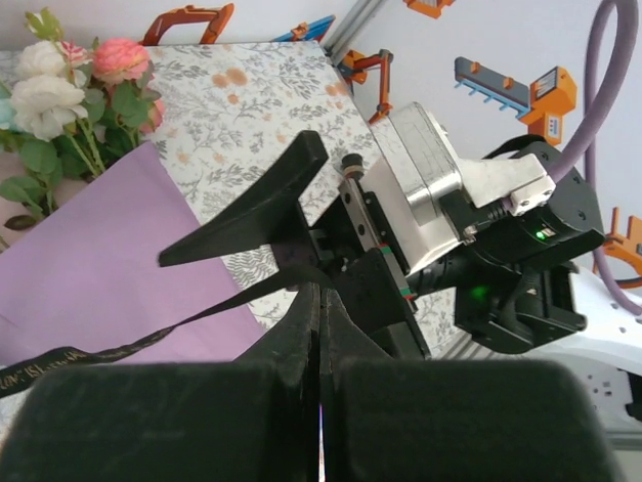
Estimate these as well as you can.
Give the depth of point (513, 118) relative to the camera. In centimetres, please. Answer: 74.8 cm or so.
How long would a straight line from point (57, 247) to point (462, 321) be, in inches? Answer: About 15.9 in apart.
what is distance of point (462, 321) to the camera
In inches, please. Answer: Point (462, 321) sits about 11.4 in away.
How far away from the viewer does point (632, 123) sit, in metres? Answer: Depth: 0.624 m.
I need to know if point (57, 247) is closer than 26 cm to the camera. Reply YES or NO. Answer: NO
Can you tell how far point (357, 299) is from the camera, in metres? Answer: Approximately 0.208 m.
